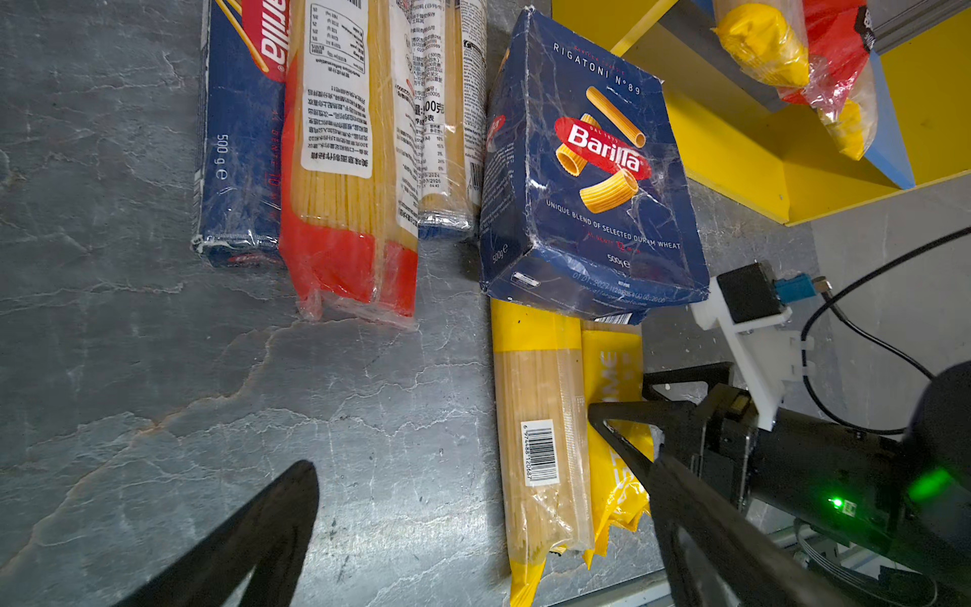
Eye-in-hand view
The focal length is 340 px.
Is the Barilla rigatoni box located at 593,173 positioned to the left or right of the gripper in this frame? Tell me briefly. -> Right, judging by the image.
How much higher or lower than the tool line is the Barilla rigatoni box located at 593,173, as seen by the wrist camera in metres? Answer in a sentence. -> I'd say 0.048 metres up.
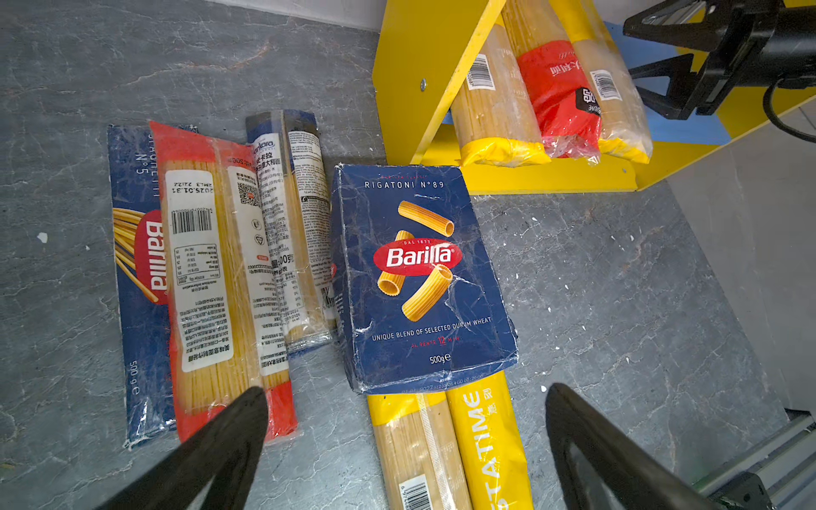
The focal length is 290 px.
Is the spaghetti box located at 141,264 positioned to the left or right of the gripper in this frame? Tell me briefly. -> Left, judging by the image.
